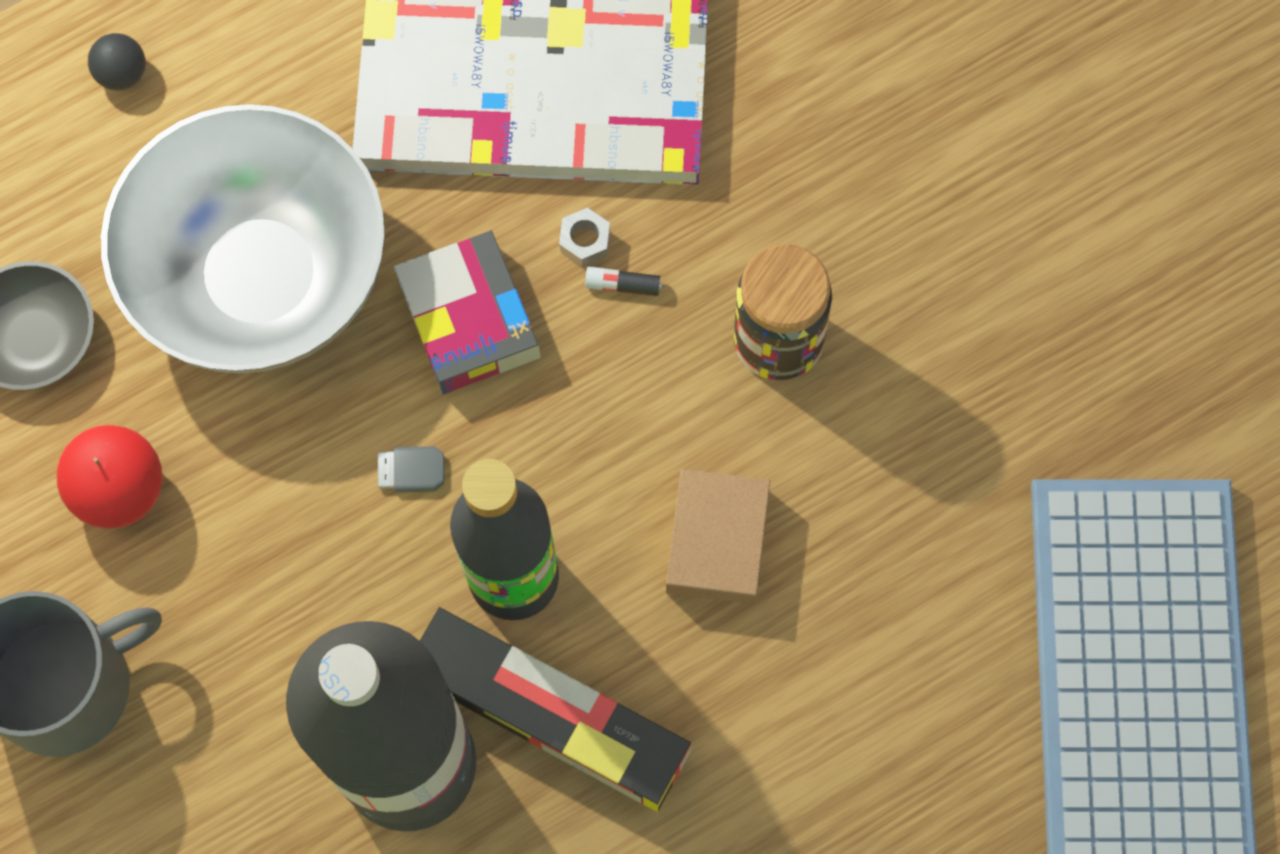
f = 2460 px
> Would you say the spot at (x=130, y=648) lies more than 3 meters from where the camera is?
no
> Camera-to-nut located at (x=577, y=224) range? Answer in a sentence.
The depth is 1.67 meters.
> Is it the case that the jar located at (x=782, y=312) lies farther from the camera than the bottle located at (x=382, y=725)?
yes
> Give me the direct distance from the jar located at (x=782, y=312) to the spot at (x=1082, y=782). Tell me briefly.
Estimated: 0.35 meters.
